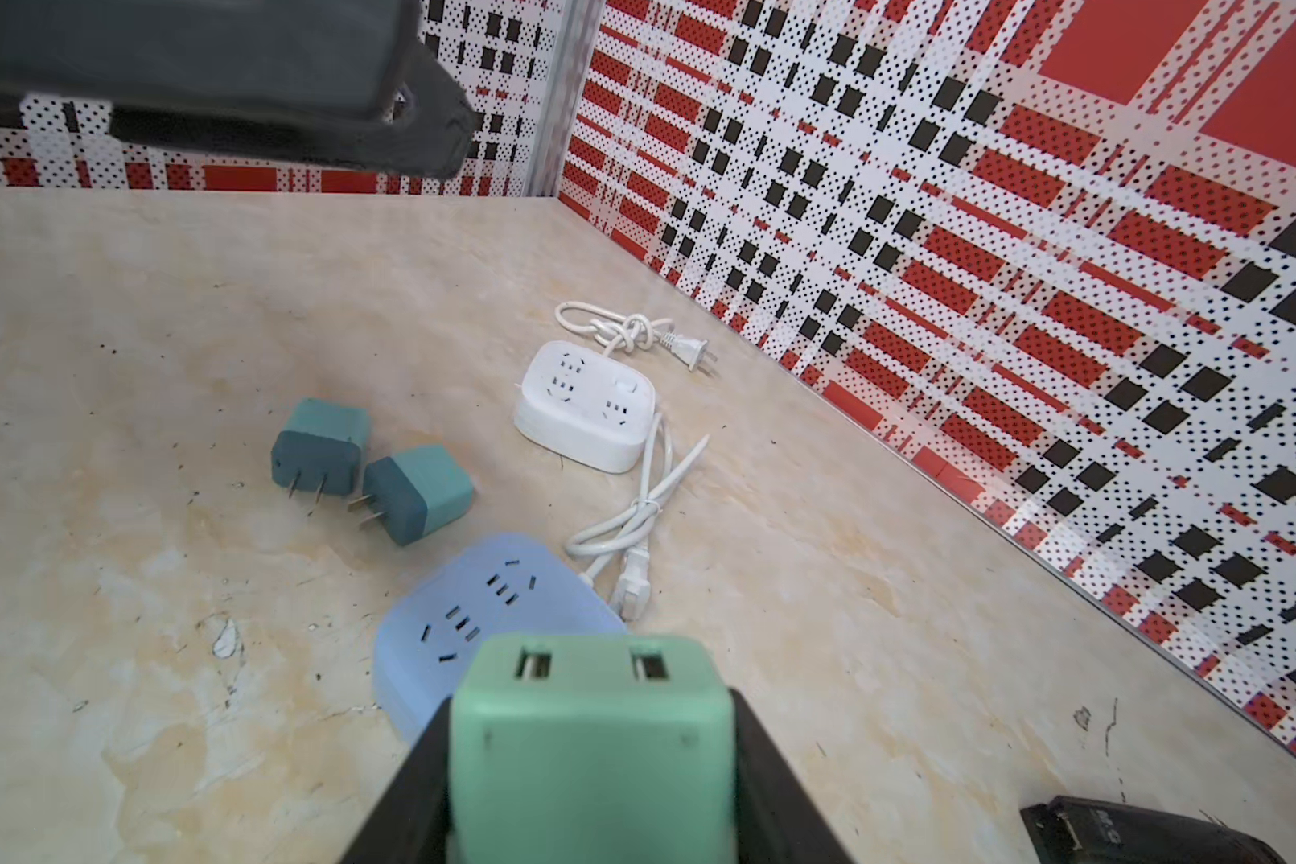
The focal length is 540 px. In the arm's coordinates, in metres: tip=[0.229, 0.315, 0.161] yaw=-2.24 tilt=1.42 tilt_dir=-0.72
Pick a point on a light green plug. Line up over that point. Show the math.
Light green plug: pixel (589, 755)
Going straight down, the gripper lands at: (575, 732)
Gap right in the image ≈ -0.004 m
Gap up in the image ≈ -0.012 m
Image right, in the arm's axes = (cos(yaw), sin(yaw)) = (cos(-2.24), sin(-2.24)) = (-0.620, -0.784)
Image up, in the arm's axes = (-sin(yaw), cos(yaw)) = (0.784, -0.620)
Move = gap right * image right + gap up * image up = -0.004 * (-0.620, -0.784) + (-0.012) * (0.784, -0.620) = (-0.007, 0.011) m
New position = tip + move = (0.229, 0.315) + (-0.007, 0.011) = (0.222, 0.326) m
Distance to move = sqrt((-0.007)^2 + 0.011^2) = 0.013 m
Lined up to begin with (within 0.02 m)? 0.013 < 0.02, so yes
